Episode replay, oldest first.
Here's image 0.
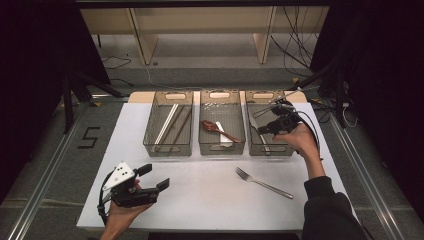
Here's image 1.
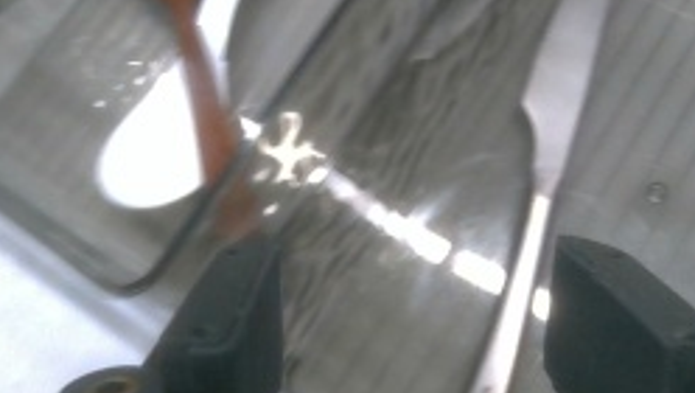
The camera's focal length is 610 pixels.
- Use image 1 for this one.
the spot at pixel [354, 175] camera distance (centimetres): 22.7
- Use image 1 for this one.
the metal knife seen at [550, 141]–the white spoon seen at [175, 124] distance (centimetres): 13.5
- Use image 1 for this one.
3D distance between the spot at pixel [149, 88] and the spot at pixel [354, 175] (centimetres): 9.5
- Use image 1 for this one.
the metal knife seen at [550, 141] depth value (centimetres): 21.8
